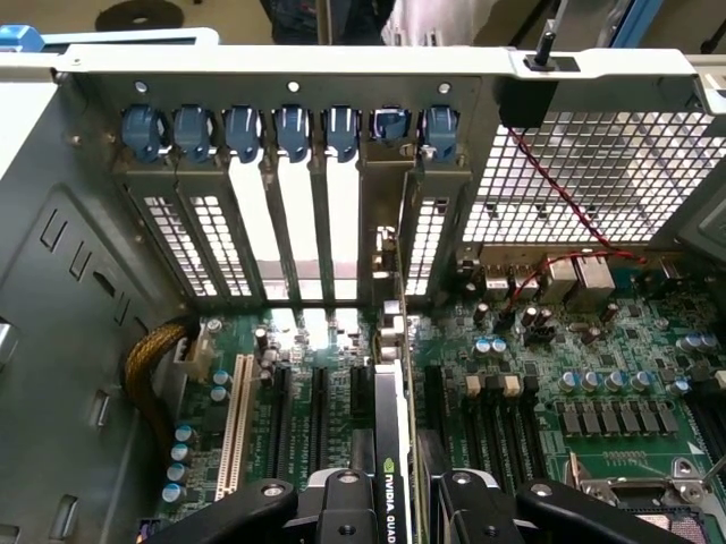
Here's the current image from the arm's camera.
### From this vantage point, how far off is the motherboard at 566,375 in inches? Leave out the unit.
9.7

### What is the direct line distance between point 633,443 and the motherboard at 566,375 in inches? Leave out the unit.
1.8

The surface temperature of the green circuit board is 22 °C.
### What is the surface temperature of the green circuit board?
The surface temperature of the green circuit board is 22 °C.

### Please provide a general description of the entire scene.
The image shows the interior of an open metal computer case containing a green circuit board with numerous slots and components. Black gripper fingers are positioned around an upright expansion card near the centre. A row of blue latches lines the expansion slots, and a ventilated panel with a red and black cable in front of it is visible to the right.

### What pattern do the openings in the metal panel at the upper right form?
A grid of square openings

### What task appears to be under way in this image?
A graphics card appears to be in the process of being inserted into or removed from a computer.

